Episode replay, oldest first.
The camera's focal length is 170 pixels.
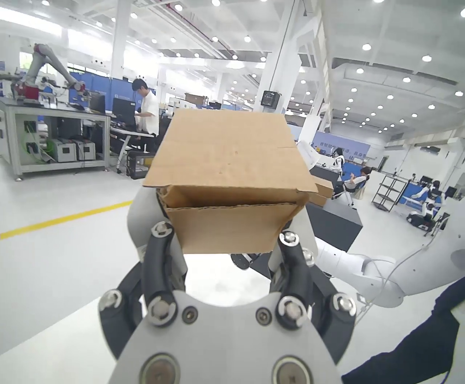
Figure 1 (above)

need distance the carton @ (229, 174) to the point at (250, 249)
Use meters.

0.08 m

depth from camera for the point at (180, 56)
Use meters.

6.64 m

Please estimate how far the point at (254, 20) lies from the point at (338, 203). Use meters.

7.94 m

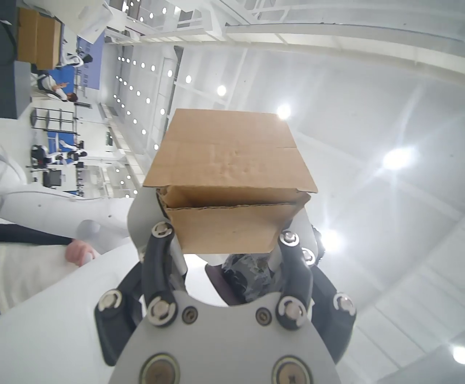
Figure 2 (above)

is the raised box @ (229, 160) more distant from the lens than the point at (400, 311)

no

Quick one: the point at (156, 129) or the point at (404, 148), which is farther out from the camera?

the point at (156, 129)

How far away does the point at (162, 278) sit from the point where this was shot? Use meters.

0.07 m

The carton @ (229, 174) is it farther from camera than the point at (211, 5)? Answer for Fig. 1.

no

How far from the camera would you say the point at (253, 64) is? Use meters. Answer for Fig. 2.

5.82 m

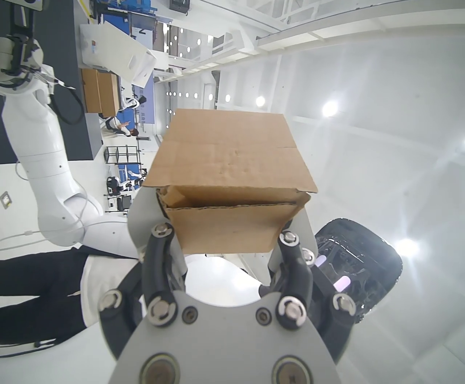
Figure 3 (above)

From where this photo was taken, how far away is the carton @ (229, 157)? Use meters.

0.09 m

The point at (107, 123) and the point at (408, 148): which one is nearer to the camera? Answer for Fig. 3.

the point at (408, 148)

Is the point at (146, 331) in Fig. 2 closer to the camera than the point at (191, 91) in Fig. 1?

yes

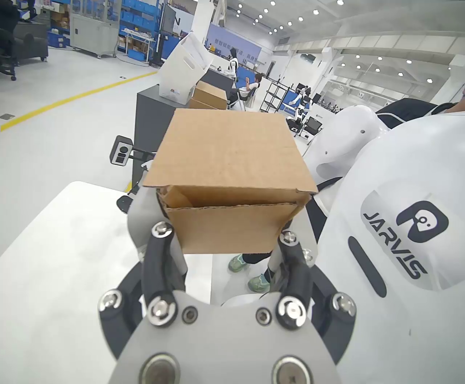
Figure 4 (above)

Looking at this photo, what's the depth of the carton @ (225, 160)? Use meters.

0.09 m

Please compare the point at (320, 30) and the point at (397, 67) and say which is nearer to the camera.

the point at (397, 67)

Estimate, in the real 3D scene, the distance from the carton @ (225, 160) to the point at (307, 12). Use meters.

8.33 m

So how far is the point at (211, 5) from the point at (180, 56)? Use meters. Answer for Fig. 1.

2.07 m

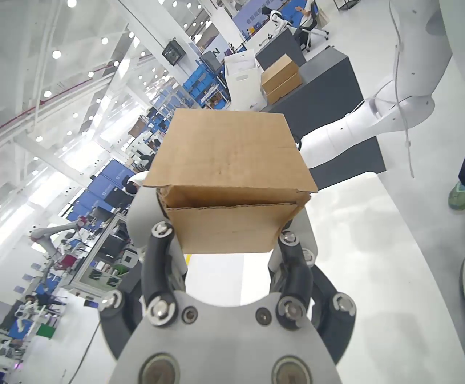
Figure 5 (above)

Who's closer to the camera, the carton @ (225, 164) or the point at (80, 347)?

the carton @ (225, 164)

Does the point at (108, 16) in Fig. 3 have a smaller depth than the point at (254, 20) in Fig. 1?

yes

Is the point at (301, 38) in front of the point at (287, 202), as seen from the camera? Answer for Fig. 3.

no

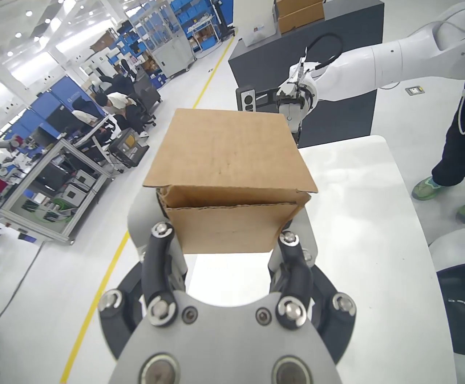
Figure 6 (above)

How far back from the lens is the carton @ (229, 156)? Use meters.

0.09 m

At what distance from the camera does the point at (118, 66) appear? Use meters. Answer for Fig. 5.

6.73 m

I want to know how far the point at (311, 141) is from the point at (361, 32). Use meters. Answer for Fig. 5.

4.22 m

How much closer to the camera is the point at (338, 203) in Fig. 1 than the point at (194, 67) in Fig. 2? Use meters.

5.44 m

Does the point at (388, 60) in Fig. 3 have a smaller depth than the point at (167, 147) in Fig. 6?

no

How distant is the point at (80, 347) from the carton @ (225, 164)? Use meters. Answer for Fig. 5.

4.75 m

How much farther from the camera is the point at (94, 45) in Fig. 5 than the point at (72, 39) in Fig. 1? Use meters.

1.01 m

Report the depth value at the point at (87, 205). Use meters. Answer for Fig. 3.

0.41 m

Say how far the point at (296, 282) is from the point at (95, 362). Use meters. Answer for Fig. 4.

0.54 m

